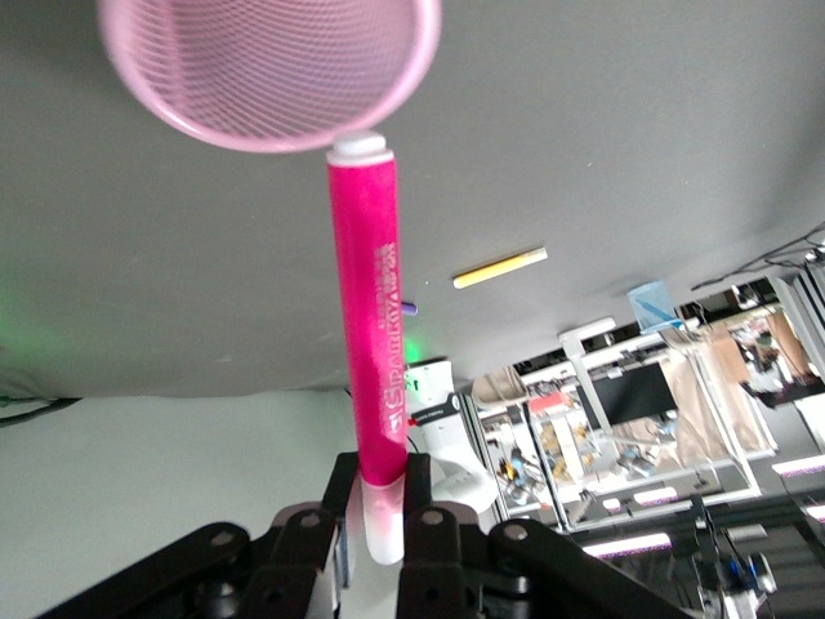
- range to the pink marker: 12.6 centimetres
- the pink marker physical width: 1.5 centimetres
